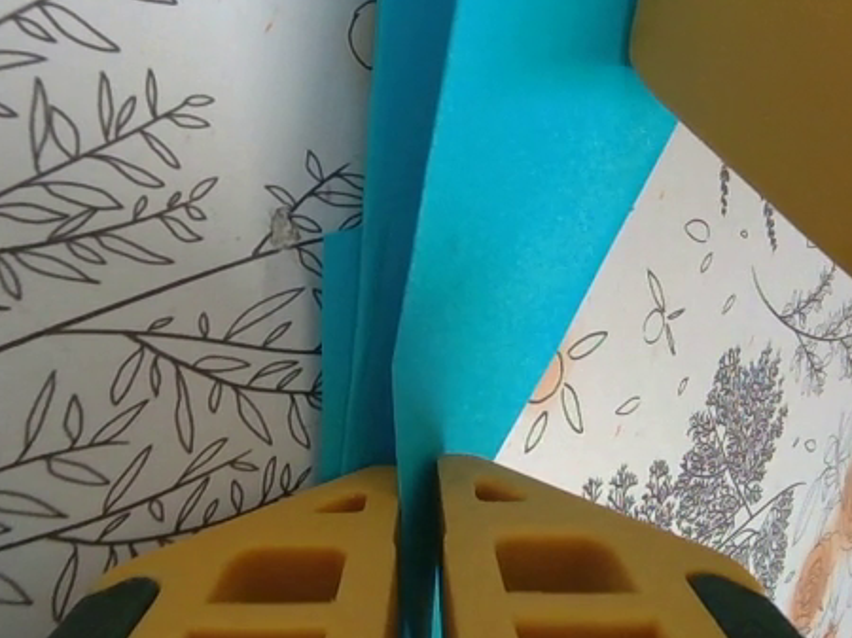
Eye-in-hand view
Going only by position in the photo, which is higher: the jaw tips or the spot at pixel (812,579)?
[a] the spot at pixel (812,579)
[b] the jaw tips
b
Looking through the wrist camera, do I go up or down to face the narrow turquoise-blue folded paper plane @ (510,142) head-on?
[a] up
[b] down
a
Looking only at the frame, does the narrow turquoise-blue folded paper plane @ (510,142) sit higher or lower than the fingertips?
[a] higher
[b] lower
a
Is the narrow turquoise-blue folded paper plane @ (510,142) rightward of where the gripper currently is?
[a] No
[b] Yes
b
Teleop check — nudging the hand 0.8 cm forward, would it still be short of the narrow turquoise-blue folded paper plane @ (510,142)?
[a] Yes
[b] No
a
